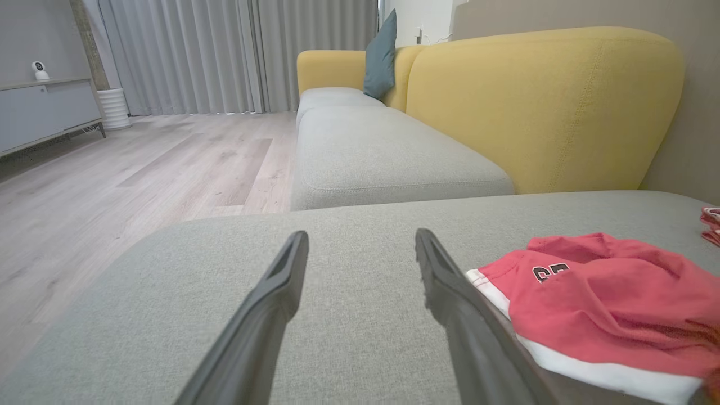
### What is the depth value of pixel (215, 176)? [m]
I'd estimate 1.558 m.

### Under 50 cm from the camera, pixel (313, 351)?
yes

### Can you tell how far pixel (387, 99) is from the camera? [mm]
It's roughly 1848 mm from the lens.

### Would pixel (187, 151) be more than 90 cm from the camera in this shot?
yes

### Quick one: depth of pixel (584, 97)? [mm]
I'd estimate 566 mm.

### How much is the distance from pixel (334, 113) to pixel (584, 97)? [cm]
About 93.2 cm, straight-line.

